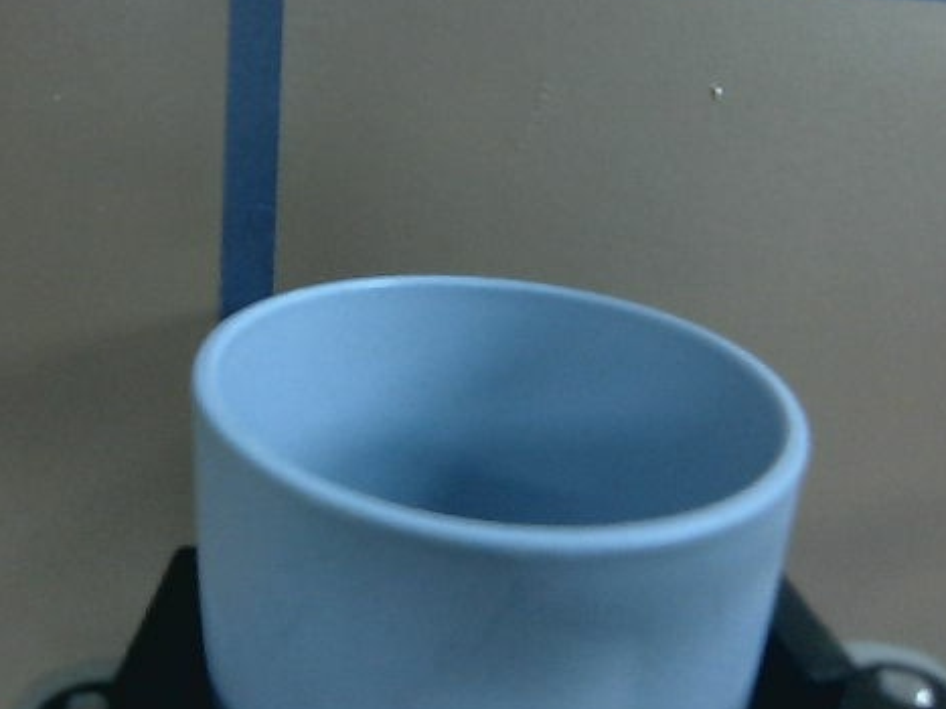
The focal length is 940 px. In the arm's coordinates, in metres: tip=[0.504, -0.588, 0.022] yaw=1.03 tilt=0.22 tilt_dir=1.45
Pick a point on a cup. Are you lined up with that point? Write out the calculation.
Cup: pixel (495, 499)
Spot straight below the gripper: (459, 576)
Offset right in the picture ~ 0.010 m
Offset up in the picture ~ 0.009 m
Picture right, in the arm's axes = (cos(yaw), sin(yaw)) = (cos(1.03), sin(1.03)) = (0.515, 0.857)
Picture up, in the arm's axes = (-sin(yaw), cos(yaw)) = (-0.857, 0.515)
Move = offset right * picture right + offset up * picture up = 0.010 * (0.515, 0.857) + 0.009 * (-0.857, 0.515) = (-0.003, 0.013) m
Goal = tip + move = (0.504, -0.588) + (-0.003, 0.013) = (0.501, -0.575) m
Distance to move = sqrt((-0.003)**2 + 0.013**2) = 0.013 m
Lined up (within 0.02 m)? 0.013 < 0.02, so yes
